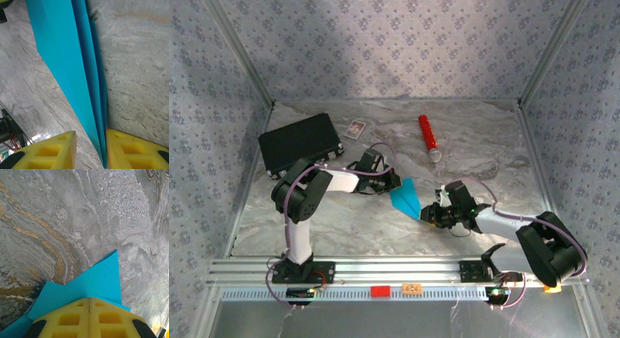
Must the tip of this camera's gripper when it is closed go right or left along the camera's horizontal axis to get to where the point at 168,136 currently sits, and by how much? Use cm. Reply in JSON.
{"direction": "right", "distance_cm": 3.8}

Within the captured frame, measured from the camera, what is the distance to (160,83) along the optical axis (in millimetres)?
64

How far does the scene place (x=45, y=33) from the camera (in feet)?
0.440

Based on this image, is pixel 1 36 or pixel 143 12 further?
pixel 1 36

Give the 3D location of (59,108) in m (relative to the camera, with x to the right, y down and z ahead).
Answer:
(-0.028, 0.026, 0.154)

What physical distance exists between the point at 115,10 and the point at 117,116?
0.064 metres

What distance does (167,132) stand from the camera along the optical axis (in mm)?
67

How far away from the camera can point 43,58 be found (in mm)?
150

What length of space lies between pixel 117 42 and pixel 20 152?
0.245ft

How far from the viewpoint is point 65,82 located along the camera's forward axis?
0.405ft

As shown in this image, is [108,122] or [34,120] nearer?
[108,122]

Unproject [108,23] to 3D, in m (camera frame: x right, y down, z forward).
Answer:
(0.014, -0.035, 0.079)

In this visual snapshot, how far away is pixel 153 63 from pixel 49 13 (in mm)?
98

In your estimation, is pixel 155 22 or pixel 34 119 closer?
pixel 155 22

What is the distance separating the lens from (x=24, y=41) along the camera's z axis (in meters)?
0.188

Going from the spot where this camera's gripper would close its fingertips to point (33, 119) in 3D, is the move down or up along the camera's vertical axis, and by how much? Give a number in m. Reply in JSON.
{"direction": "down", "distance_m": 0.026}

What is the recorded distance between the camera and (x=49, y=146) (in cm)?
7.1

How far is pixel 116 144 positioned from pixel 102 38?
61mm

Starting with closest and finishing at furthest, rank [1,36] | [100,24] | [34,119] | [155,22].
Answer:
[155,22], [100,24], [34,119], [1,36]

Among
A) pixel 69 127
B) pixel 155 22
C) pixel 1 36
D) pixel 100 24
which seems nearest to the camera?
pixel 155 22

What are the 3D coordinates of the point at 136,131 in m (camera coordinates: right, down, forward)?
(0.032, 0.028, 0.081)

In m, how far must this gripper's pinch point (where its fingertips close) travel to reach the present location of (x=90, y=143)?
0.035

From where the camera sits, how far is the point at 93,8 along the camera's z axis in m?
0.084

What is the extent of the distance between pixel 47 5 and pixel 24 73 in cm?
13.5

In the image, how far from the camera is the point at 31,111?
24.2cm

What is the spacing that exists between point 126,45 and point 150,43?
0.013 metres

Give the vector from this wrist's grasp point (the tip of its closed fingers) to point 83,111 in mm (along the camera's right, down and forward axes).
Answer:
(-5, -15, 12)
